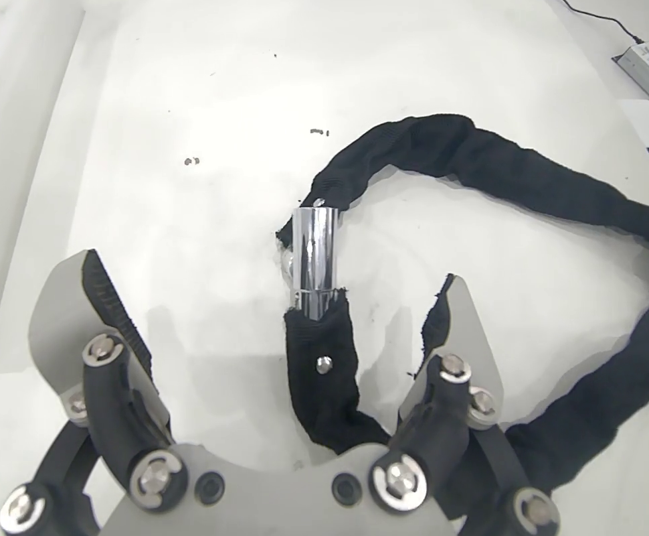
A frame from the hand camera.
### Judge whether the spot at [340, 230] lies more than 0.4m away from the camera.
no

### Could you figure out which of the spot at [100, 477] and the spot at [580, 183] is farther away?
the spot at [580, 183]

### Compared with the spot at [451, 252], is the lock near [314, 262] closer to the camera?
yes

### Could you work out the distance between the spot at [100, 477] and the lock near [314, 262]?
about 0.129m

### Find the distance between the spot at [300, 170] and the camera.
about 0.186m

